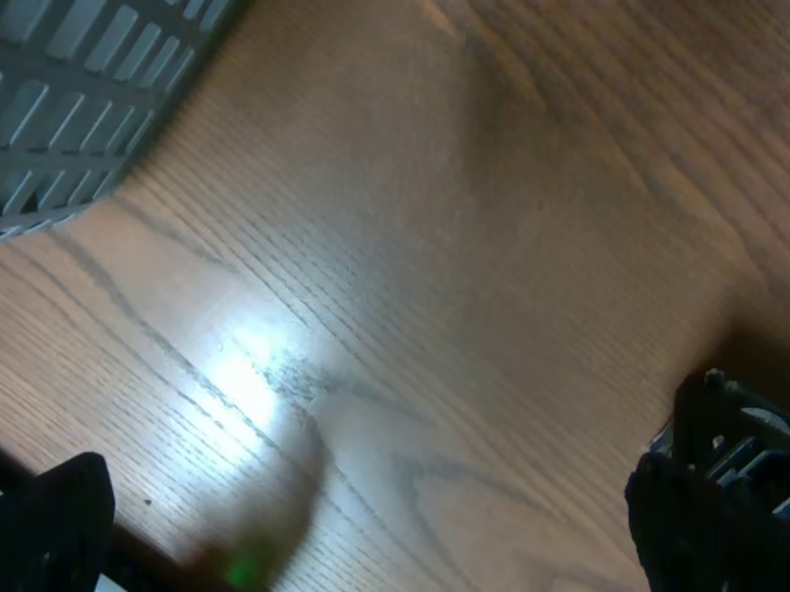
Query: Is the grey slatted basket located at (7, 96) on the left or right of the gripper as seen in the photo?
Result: left
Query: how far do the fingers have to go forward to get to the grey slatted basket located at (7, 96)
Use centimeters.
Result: 10.5 centimeters
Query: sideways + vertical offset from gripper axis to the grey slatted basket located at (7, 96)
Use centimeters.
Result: left: 11.1 centimeters, up: 5.6 centimeters
